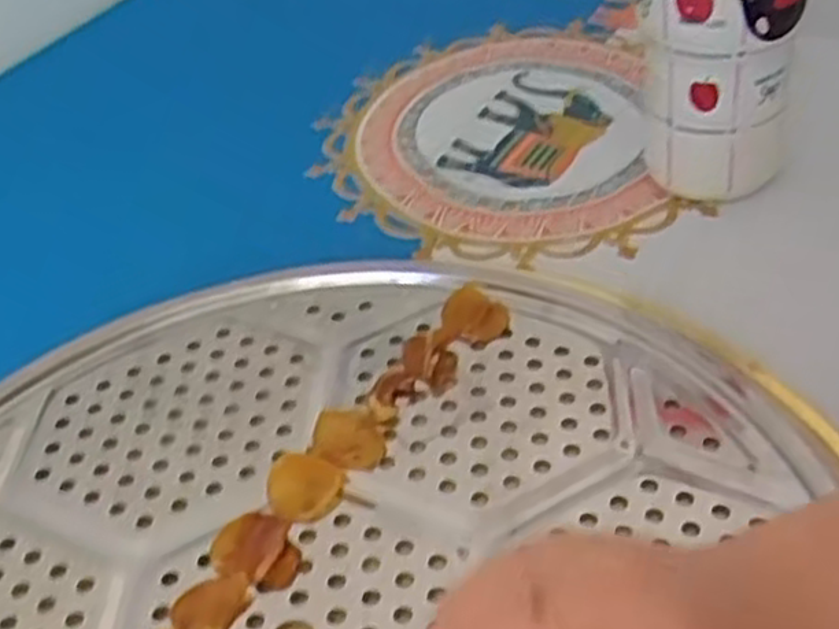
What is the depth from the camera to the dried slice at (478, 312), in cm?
51.1
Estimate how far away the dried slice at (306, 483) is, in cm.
43.6
